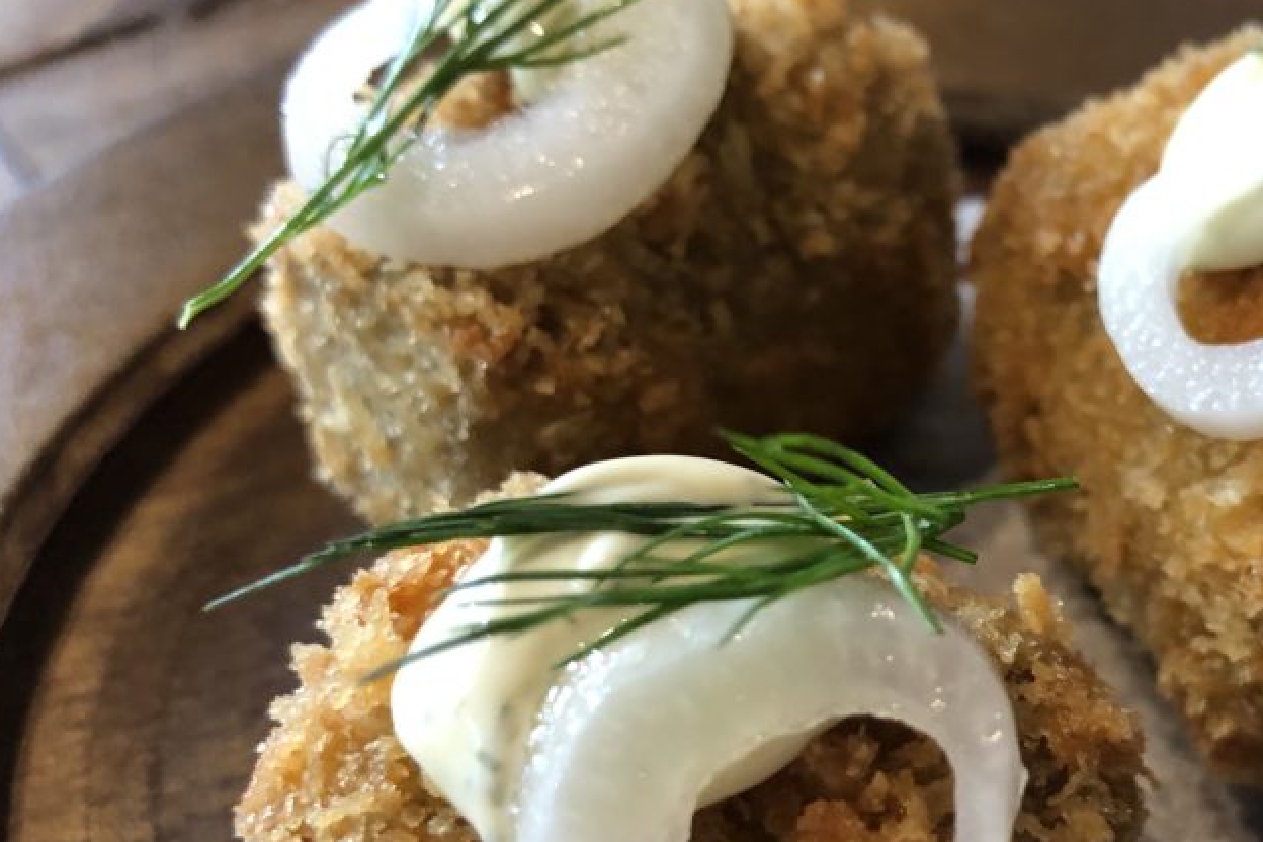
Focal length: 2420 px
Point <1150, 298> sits 6 inches from the camera.
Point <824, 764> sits 5 inches from the camera.
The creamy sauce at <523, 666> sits 5 inches from the camera.
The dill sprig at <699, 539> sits 5 inches from the camera.
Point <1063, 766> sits 5 inches from the camera.
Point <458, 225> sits 6 inches from the camera.
